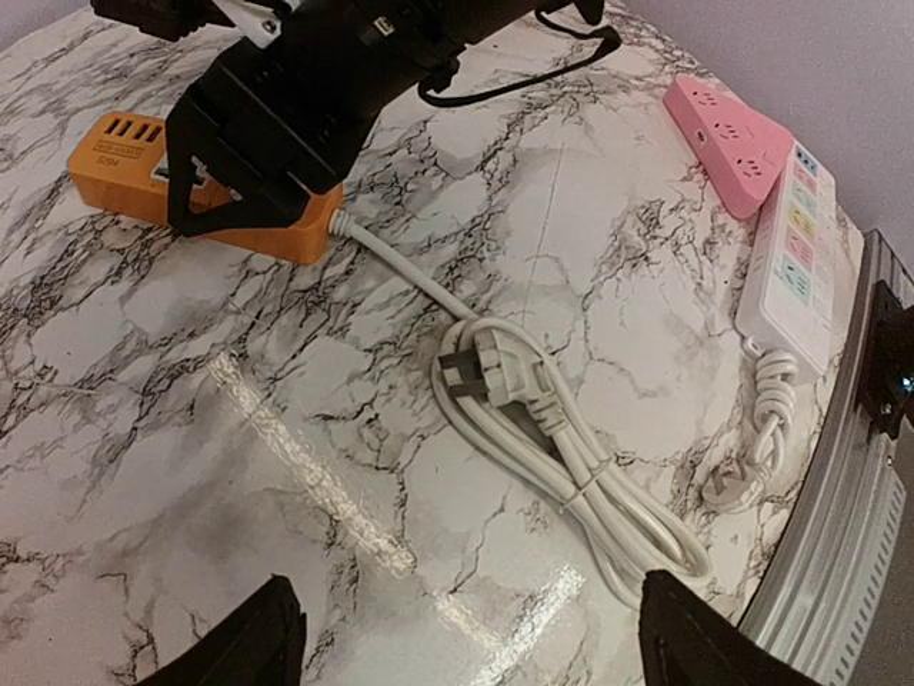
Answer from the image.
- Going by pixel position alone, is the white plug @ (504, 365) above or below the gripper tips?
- above
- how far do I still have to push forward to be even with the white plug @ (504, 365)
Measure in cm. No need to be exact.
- 12 cm
